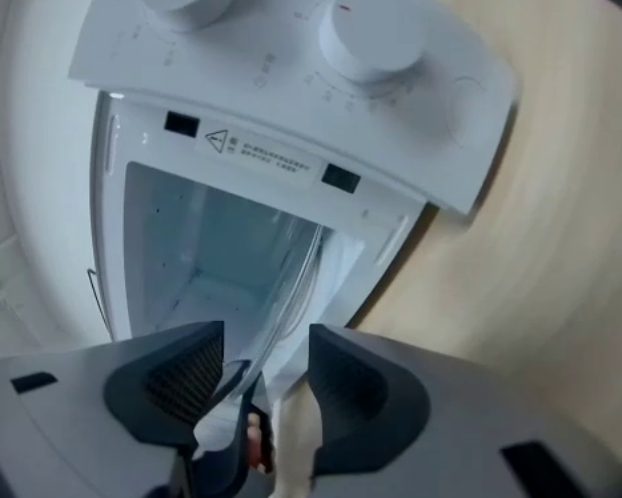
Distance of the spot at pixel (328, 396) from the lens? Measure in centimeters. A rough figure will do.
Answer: 8 cm
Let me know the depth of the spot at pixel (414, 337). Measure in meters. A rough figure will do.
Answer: 0.13 m
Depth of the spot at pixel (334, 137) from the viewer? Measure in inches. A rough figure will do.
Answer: 3 in
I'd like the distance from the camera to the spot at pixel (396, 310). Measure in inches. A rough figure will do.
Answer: 6 in
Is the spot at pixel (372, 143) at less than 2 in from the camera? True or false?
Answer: false
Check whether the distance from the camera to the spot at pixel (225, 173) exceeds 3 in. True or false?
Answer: true
